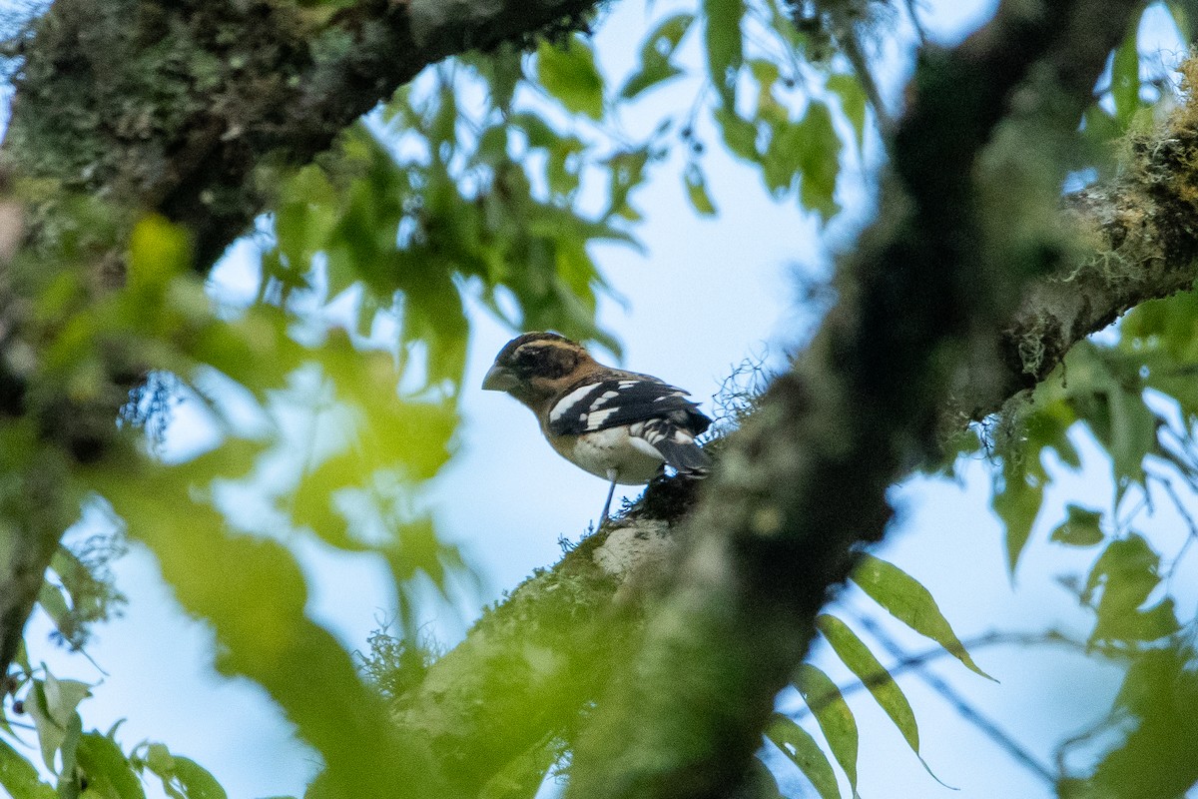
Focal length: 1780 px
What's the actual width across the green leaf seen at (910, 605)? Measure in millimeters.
Something like 24 millimeters.

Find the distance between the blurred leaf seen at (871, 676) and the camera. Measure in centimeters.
That's 90.2 centimeters.

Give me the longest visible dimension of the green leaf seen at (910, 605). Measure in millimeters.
102 millimeters.

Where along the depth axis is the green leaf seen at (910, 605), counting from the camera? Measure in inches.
I'd say 39.9 inches.

